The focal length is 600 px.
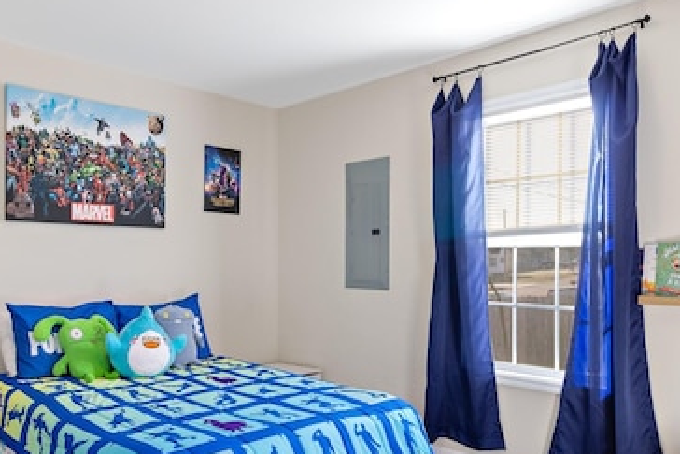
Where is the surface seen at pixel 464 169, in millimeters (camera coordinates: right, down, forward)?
(693, -319, 3542)

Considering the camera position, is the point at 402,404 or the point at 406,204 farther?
the point at 406,204

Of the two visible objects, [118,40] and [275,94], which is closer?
[118,40]

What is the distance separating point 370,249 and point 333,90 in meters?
1.20

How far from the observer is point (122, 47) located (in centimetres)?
347

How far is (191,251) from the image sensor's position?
4.15 m

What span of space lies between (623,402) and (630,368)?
0.16 meters

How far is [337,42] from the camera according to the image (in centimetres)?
351

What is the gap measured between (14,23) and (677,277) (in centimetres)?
346

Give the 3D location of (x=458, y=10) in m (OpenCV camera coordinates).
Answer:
(0.57, -1.06, 3.14)

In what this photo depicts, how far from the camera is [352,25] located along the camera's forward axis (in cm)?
329

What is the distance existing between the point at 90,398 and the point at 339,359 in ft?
6.78

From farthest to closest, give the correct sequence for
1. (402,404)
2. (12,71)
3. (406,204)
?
1. (406,204)
2. (12,71)
3. (402,404)

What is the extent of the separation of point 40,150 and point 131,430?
6.63ft

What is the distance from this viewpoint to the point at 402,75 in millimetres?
4025

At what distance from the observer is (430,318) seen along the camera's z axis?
3.64 meters

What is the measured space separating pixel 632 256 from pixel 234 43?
7.74 feet

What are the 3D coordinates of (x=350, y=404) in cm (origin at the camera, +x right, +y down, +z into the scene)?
(4, 74, 245)

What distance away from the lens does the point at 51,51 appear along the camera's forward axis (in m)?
3.46

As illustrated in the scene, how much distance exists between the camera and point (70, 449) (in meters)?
2.06

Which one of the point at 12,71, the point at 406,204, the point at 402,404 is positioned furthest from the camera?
the point at 406,204

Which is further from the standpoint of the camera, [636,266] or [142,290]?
[142,290]

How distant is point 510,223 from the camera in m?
3.58
